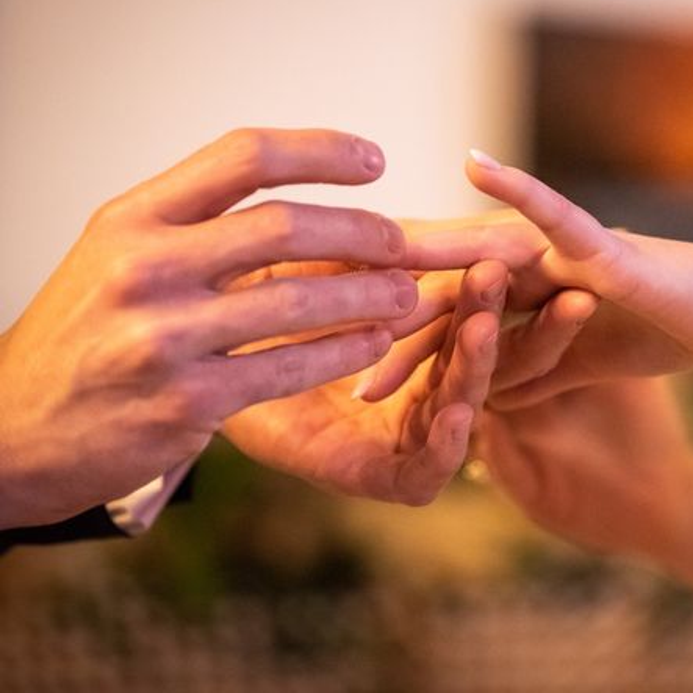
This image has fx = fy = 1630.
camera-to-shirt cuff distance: 608 millimeters.
